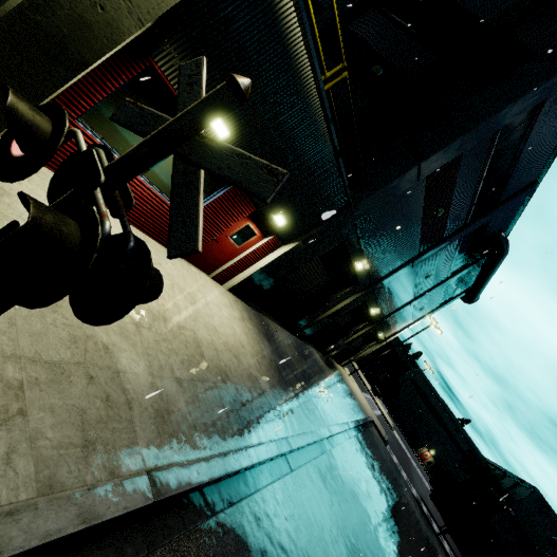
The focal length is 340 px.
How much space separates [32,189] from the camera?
509 cm

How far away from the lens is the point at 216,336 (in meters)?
8.08

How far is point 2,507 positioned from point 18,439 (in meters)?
0.53

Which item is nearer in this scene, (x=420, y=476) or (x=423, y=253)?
(x=423, y=253)

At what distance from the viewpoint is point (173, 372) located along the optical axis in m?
5.54

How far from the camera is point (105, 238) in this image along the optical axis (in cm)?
131

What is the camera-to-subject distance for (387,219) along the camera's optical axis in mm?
12983

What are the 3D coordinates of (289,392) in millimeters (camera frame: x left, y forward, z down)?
(-360, 10813, 3662)

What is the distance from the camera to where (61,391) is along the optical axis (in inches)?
138

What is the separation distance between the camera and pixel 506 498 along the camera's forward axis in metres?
66.5

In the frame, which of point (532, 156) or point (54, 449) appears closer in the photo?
point (54, 449)

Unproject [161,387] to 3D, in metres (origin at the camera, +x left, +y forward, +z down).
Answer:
(1.70, 5.00, 1.59)

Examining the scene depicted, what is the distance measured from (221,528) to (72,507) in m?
2.63

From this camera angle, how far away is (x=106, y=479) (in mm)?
3350

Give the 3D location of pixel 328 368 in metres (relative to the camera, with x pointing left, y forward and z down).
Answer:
(-3.42, 22.76, 6.09)

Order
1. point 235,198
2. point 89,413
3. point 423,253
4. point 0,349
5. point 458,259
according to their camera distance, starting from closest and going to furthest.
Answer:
point 0,349 → point 89,413 → point 235,198 → point 423,253 → point 458,259

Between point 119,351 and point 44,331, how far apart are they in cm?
106

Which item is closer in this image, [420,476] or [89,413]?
[89,413]

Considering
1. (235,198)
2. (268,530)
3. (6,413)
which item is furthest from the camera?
(235,198)

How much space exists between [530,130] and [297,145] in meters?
10.5

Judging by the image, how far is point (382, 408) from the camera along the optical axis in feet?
172

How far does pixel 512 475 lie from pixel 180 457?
96.7 meters

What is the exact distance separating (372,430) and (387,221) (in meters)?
20.5
